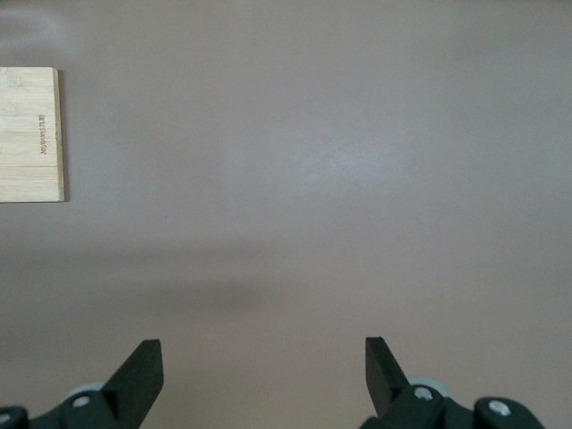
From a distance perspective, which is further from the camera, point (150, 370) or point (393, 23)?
point (393, 23)

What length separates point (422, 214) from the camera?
65.3 centimetres

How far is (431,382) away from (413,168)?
1.376 feet

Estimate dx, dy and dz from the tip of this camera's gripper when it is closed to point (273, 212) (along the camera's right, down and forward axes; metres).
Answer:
(-0.017, -0.067, 0.483)

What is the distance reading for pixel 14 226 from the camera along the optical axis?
638 millimetres

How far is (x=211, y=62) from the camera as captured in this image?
24.70 inches

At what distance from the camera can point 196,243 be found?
0.648 m

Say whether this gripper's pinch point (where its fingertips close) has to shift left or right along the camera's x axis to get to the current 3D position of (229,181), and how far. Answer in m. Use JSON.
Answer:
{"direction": "left", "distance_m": 0.098}

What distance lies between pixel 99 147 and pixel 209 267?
29.9 cm

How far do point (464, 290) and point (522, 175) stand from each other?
245 mm

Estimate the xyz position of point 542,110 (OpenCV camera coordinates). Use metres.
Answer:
(0.479, -0.199, 0.644)

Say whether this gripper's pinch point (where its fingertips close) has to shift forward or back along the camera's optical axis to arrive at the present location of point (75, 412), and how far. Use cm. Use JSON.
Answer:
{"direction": "back", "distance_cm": 6.6}

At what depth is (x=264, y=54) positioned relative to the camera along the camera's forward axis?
62.8cm

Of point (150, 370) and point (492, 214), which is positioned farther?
point (492, 214)

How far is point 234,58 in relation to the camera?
0.628 m

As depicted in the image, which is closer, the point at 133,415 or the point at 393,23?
the point at 133,415

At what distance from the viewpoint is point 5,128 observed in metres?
0.609

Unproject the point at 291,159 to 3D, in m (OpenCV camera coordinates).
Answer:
(0.007, -0.104, 0.641)

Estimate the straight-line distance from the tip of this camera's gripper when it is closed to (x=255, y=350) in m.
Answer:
0.540

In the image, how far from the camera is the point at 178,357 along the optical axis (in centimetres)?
66.1

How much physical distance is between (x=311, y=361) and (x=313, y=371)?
20 millimetres

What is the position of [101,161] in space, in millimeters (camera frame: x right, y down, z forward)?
(-345, -101, 634)

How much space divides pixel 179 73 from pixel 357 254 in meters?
0.469

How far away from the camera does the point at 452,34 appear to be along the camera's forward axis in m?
0.632

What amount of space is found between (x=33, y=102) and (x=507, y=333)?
98.5cm
